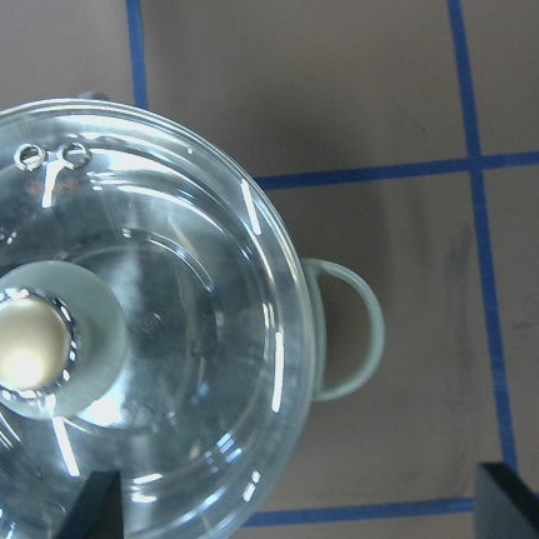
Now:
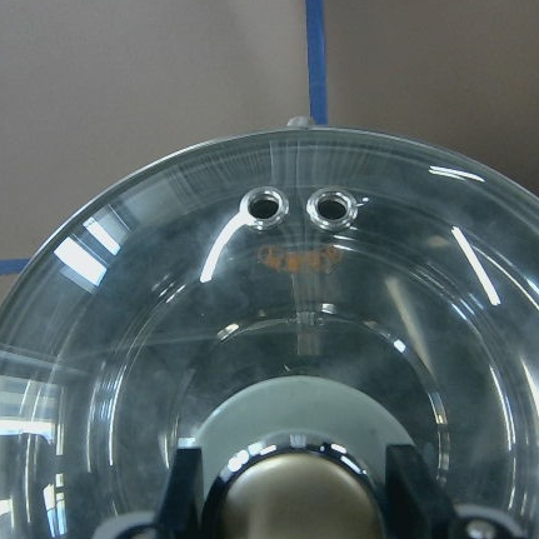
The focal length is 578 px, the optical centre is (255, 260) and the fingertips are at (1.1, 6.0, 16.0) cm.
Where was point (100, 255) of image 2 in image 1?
out of view
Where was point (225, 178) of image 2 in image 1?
[5, 140]
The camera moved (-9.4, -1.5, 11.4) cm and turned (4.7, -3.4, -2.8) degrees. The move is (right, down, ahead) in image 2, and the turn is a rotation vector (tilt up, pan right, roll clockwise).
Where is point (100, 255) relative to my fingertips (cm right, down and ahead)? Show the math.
Match in image 1: out of view, so can't triangulate
Depth by eye ≈ 20.9 cm
Right of the camera = (x - centre x) * depth / focal length = (100 - 255) * 20.9 / 578 = -5.6 cm
Down from the camera = (y - centre y) * depth / focal length = (255 - 260) * 20.9 / 578 = -0.2 cm
Offset = (right, down, depth) - fingertips = (-5.6, -0.2, 20.9) - (1.1, 6.0, 16.0) = (-6.7, -6.2, 4.9) cm
Would closing now pinch that exact spot? no
